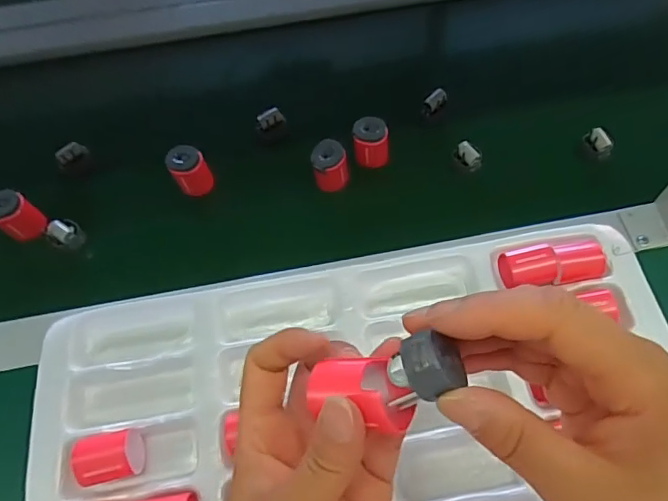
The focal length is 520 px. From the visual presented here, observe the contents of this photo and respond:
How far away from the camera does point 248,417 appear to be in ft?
0.80

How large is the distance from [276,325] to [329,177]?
0.14 metres

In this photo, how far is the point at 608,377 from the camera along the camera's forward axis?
0.550 feet

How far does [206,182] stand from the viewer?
1.574 feet

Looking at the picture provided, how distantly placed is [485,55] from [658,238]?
0.25m

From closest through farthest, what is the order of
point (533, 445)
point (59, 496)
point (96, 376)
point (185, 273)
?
point (533, 445) → point (59, 496) → point (96, 376) → point (185, 273)

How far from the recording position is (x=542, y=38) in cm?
49.6

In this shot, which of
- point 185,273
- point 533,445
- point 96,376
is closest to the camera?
point 533,445

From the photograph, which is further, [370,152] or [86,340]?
[370,152]

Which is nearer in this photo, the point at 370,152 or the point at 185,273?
the point at 370,152

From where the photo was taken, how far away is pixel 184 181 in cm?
46.8

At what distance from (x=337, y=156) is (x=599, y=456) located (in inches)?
12.86

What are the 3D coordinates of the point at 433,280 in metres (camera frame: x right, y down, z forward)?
(0.079, 0.024, 0.406)

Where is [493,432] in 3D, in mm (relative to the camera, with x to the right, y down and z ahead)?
(57, 65, 181)

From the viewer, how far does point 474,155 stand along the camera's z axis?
45.7 cm

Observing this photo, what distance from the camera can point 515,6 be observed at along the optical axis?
498mm

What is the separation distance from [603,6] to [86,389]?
549 millimetres

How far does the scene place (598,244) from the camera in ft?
1.31

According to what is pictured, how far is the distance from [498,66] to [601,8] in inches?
4.11

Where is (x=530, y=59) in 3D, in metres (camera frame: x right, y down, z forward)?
(0.196, -0.192, 0.506)

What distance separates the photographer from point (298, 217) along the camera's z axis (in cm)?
59.7

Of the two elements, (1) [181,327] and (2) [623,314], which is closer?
(2) [623,314]

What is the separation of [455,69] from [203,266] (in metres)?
0.35
